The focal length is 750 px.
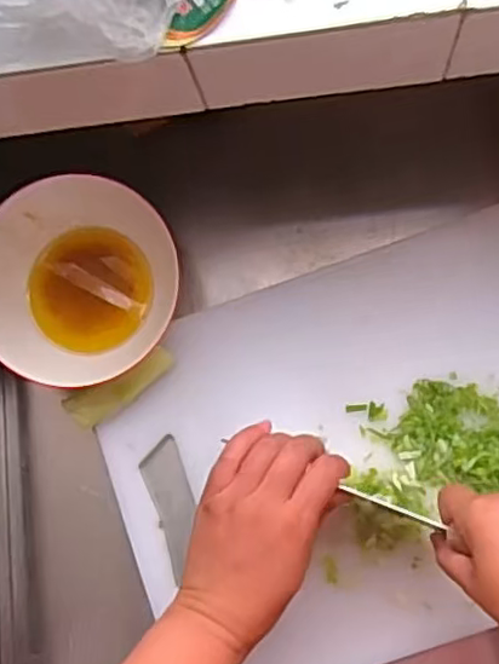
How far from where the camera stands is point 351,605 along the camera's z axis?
53.7 cm

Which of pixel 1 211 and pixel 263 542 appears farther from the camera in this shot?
pixel 1 211

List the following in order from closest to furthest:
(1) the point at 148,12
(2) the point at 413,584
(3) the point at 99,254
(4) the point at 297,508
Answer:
(1) the point at 148,12 → (4) the point at 297,508 → (2) the point at 413,584 → (3) the point at 99,254

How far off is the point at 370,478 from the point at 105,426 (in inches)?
8.06

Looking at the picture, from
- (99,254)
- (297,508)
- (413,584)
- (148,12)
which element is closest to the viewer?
(148,12)

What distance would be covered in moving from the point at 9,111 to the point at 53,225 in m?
0.089

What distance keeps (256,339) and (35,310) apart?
0.173m

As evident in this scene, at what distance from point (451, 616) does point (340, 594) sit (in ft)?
0.271

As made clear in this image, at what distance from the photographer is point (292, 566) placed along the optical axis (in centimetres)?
44.6

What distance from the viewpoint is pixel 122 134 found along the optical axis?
62.6 centimetres

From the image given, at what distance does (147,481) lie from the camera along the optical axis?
58.4cm

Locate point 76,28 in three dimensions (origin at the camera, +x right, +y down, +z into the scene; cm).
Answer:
(-8.8, -15.5, 40.4)

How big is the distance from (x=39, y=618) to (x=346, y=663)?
10.15 inches

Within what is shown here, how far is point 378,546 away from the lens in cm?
54.2

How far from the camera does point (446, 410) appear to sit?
1.813 ft

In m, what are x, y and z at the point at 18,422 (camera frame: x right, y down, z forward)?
(-0.190, 0.076, 0.624)

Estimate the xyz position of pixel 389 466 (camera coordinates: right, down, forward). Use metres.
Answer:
(0.105, 0.101, 0.553)

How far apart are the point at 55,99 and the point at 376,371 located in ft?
1.016

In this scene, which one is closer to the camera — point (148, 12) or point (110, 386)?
point (148, 12)

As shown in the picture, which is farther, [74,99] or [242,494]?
[74,99]

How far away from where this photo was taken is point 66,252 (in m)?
0.596

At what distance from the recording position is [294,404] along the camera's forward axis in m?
0.567

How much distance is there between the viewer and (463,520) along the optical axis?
0.439 metres
